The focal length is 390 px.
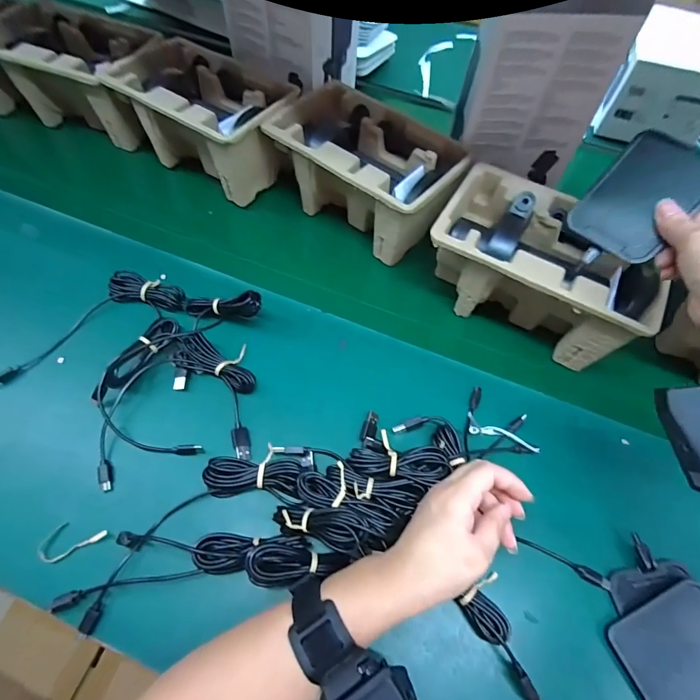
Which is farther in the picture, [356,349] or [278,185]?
[278,185]

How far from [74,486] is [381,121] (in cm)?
52.2

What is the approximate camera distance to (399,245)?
18.48 inches

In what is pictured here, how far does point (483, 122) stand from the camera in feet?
1.509

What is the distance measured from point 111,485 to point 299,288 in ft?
1.105

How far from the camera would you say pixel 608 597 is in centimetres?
32.8

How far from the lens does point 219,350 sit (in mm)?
410

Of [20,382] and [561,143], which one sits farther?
[561,143]

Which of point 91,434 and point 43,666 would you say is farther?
point 43,666

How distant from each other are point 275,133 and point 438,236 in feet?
0.781

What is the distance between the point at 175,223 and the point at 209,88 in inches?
7.29

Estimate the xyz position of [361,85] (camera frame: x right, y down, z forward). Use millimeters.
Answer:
(20, -475, 692)

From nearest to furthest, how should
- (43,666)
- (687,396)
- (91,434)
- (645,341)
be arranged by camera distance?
(687,396), (91,434), (645,341), (43,666)

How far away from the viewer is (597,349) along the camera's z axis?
397 millimetres

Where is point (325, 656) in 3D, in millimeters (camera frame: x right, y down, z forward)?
(-15, 193, 245)

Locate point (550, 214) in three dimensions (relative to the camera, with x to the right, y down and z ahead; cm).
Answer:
(21.9, -14.8, 42.1)

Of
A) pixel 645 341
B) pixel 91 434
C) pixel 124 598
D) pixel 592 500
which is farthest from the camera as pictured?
pixel 645 341

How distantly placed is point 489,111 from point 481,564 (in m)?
0.468

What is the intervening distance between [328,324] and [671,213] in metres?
0.327

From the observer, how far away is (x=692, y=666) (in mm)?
303

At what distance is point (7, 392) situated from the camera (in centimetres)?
39.0

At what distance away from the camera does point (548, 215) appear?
42.1 centimetres

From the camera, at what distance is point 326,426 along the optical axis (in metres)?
0.433
